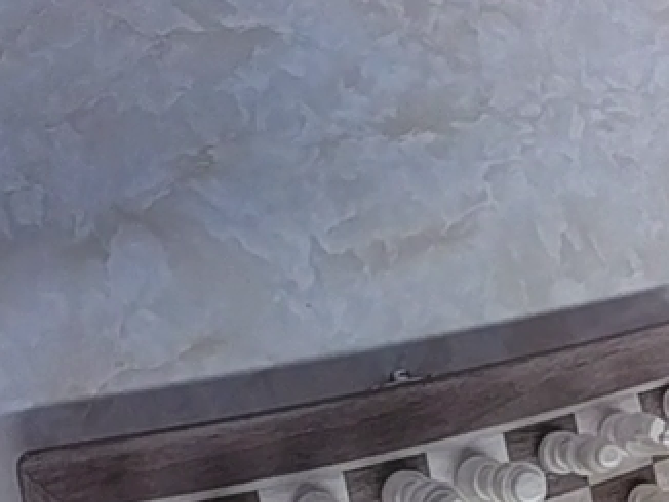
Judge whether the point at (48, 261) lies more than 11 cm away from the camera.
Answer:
Yes.
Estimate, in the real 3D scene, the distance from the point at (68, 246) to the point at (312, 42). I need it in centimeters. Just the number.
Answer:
13.5
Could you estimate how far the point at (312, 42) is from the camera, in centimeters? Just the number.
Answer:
30.9
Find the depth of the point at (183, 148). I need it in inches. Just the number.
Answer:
11.4
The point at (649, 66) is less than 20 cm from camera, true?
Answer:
No.
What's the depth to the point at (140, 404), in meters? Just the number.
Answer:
0.264
